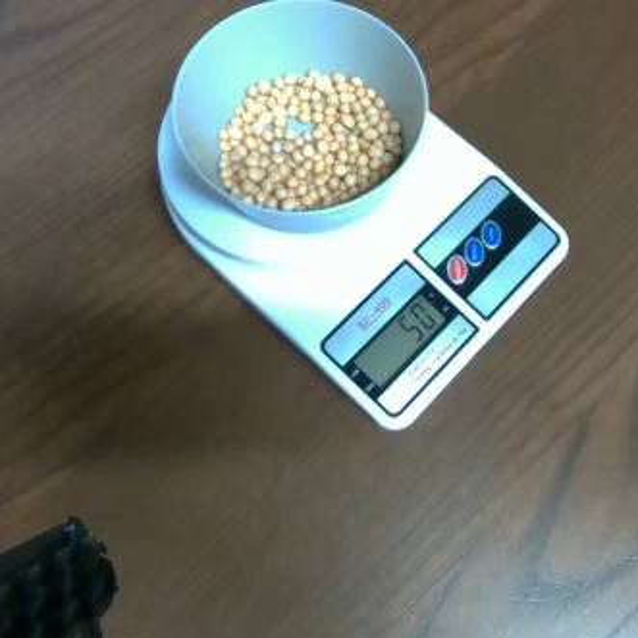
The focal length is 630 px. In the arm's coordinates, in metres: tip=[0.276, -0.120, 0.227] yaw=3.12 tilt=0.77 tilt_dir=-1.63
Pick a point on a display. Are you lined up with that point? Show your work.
Display: pixel (415, 324)
Where the gripper would land if lowered straight down: (383, 555)
Error right in the picture ≈ 0.014 m
Error up in the picture ≈ 0.118 m
Picture right, in the arm's axes = (cos(yaw), sin(yaw)) = (cos(3.12), sin(3.12)) = (-1.000, 0.022)
Picture up, in the arm's axes = (-sin(yaw), cos(yaw)) = (-0.022, -1.000)
Move = error right * picture right + error up * picture up = 0.014 * (-1.000, 0.022) + 0.118 * (-0.022, -1.000) = (-0.017, -0.118) m
Goal = tip + move = (0.276, -0.120) + (-0.017, -0.118) = (0.259, -0.238) m
Length of the move = sqrt((-0.017)^2 + (-0.118)^2) = 0.119 m
Lined up (within 0.02 m)? 0.119 >= 0.02, so no
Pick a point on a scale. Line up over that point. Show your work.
Scale: pixel (390, 292)
Where the gripper would land if lowered straight down: (383, 555)
Error right in the picture ≈ 0.000 m
Error up in the picture ≈ 0.135 m
Picture right, in the arm's axes = (cos(yaw), sin(yaw)) = (cos(3.12), sin(3.12)) = (-1.000, 0.022)
Picture up, in the arm's axes = (-sin(yaw), cos(yaw)) = (-0.022, -1.000)
Move = error right * picture right + error up * picture up = 0.000 * (-1.000, 0.022) + 0.135 * (-0.022, -1.000) = (-0.003, -0.135) m
Goal = tip + move = (0.276, -0.120) + (-0.003, -0.135) = (0.273, -0.255) m
Length of the move = sqrt((-0.003)^2 + (-0.135)^2) = 0.135 m
Already lined up (within 0.02 m)? 0.135 >= 0.02, so no
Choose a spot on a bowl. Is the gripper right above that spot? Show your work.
Bowl: pixel (288, 37)
Where the gripper would land if lowered straight down: (383, 555)
Error right in the picture ≈ -0.056 m
Error up in the picture ≈ 0.257 m
Picture right, in the arm's axes = (cos(yaw), sin(yaw)) = (cos(3.12), sin(3.12)) = (-1.000, 0.022)
Picture up, in the arm's axes = (-sin(yaw), cos(yaw)) = (-0.022, -1.000)
Move = error right * picture right + error up * picture up = -0.056 * (-1.000, 0.022) + 0.257 * (-0.022, -1.000) = (0.050, -0.258) m
Goal = tip + move = (0.276, -0.120) + (0.050, -0.258) = (0.326, -0.378) m
Length of the move = sqrt(0.050^2 + (-0.258)^2) = 0.263 m
Lined up (within 0.02 m)? 0.263 >= 0.02, so no
